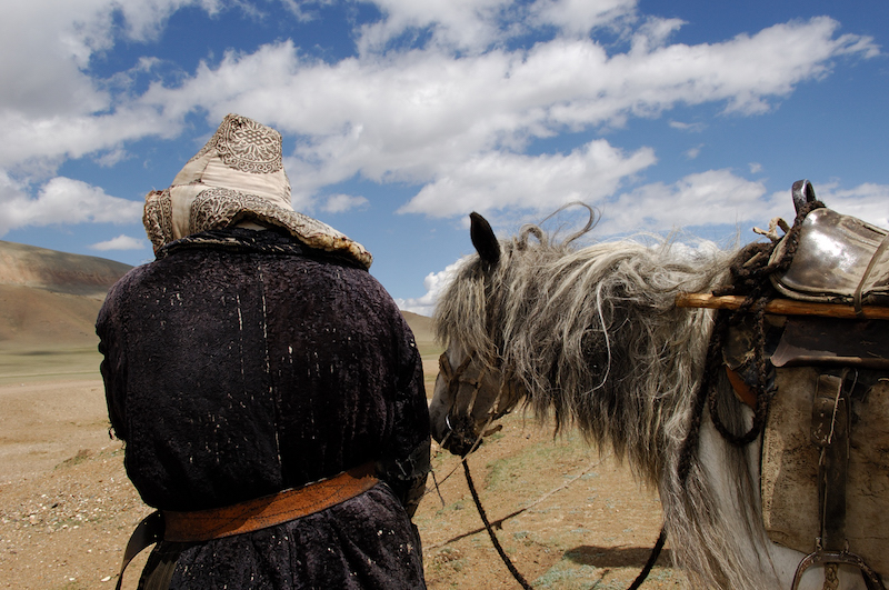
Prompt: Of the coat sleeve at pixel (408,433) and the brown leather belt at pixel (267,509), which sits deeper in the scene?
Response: The coat sleeve

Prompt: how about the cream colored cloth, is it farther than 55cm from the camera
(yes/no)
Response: Yes

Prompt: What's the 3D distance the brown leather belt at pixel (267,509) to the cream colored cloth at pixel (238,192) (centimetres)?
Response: Approx. 48.8cm

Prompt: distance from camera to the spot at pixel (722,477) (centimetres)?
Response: Approx. 104.9cm

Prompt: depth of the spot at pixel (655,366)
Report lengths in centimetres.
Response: Approx. 114.8cm

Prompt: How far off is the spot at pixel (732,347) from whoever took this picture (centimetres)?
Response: Approx. 101.4cm

